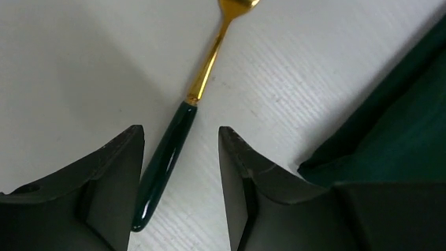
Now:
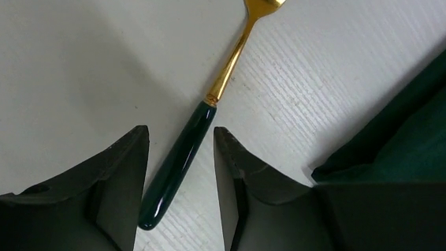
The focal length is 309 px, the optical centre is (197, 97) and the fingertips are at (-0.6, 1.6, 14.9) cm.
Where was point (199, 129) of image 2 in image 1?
[182, 129]
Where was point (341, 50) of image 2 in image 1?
[318, 45]
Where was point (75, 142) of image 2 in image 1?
[65, 144]
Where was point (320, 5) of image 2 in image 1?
[293, 3]
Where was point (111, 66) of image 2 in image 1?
[98, 70]
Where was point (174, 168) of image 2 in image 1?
[160, 168]
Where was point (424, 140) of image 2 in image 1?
[404, 130]
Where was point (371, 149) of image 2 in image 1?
[354, 141]
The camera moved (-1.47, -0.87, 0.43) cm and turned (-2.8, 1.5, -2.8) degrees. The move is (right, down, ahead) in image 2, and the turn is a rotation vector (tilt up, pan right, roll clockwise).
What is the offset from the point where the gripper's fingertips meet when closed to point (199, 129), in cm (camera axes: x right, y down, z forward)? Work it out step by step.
Same point in image 1: (182, 129)
Lens distortion: small
Corrected for the turn = (182, 129) rotated by (2.8, -1.5, 2.8) degrees = (173, 113)
Shift in x = 173 - 199 = -26 px
Pixels from centre = 173 - 197 = -24 px
Depth = (focal length · move right - pixels from centre · move ahead) / shift = (309 · (-1.47) - (-24) · 0.43) / (-26) = (-454.23 - (-10.32)) / (-26) = -443.91 / (-26) = 17.1 cm
Right of the camera = (x - centre x) · depth / focal length = (199 - 197) · 17.1 / 309 = 0.1 cm
Down from the camera = (y - centre y) · depth / focal length = (129 - 97) · 17.1 / 309 = 1.8 cm
From the fingertips = (right, down, depth) - fingertips = (0.1, 1.8, 17.1) - (-0.6, 1.6, 14.9) = (0.7, 0.2, 2.2) cm
Would closing now pinch that exact spot? maybe
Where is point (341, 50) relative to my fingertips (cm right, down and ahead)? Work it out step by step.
Same point in image 1: (318, 45)
Lens distortion: small
Corrected for the turn = (318, 45) rotated by (2.8, -1.5, 2.8) degrees = (313, 36)
Shift in x = 313 - 341 = -28 px
Pixels from centre = 313 - 197 = 116 px
Depth = (focal length · move right - pixels from centre · move ahead) / shift = (309 · (-1.47) - 116 · 0.43) / (-28) = (-454.23 - 49.88) / (-28) = -504.11 / (-28) = 18.0 cm
Right of the camera = (x - centre x) · depth / focal length = (341 - 197) · 18.0 / 309 = 8.4 cm
Down from the camera = (y - centre y) · depth / focal length = (50 - 97) · 18.0 / 309 = -2.7 cm
From the fingertips = (right, down, depth) - fingertips = (8.4, -2.7, 18.0) - (-0.6, 1.6, 14.9) = (9.0, -4.3, 3.1) cm
Would closing now pinch that exact spot? no
